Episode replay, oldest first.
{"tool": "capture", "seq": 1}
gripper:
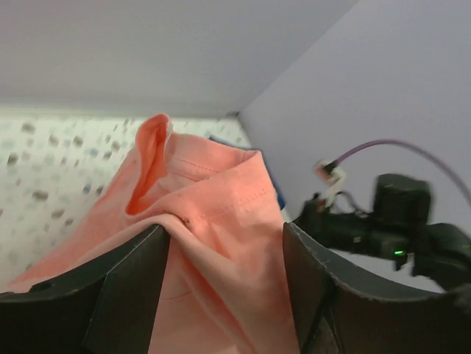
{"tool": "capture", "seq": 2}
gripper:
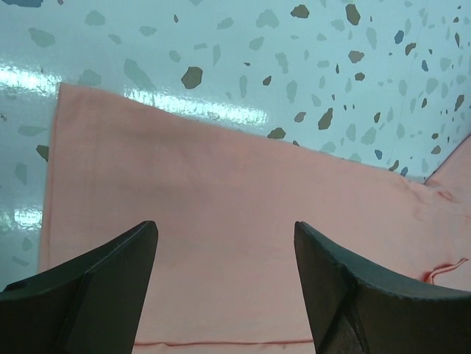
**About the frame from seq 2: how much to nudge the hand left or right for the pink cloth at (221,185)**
Probably 0.7 cm to the left.

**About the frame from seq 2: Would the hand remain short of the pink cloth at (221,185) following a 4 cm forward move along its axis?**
Yes.

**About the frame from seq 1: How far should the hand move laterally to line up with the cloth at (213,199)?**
Best guess: 0.5 cm to the left.

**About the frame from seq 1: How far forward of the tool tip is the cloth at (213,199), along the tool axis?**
1.0 cm forward.

